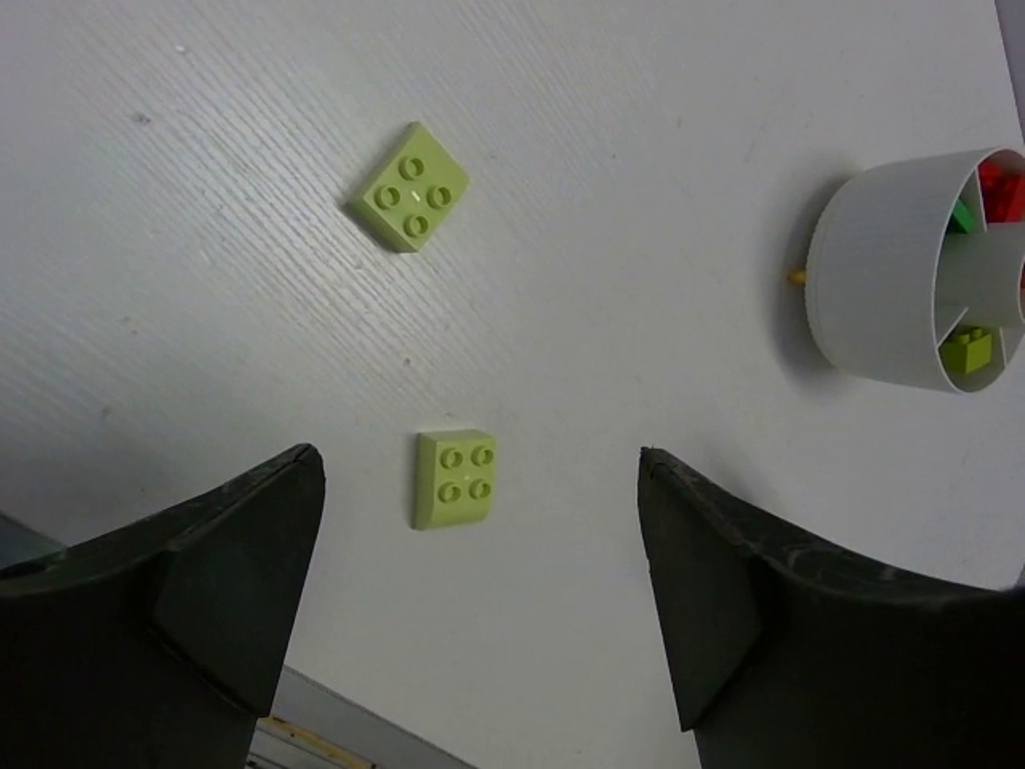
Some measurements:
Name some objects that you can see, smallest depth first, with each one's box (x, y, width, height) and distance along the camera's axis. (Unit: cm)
1. light green toy brick: [349, 123, 120, 130], 25.5 cm
2. light green toy brick: [413, 429, 83, 100], 28.8 cm
3. white plastic container: [806, 149, 219, 244], 35.2 cm
4. light green toy brick: [940, 328, 53, 45], 38.6 cm
5. red toy brick: [983, 176, 42, 47], 38.6 cm

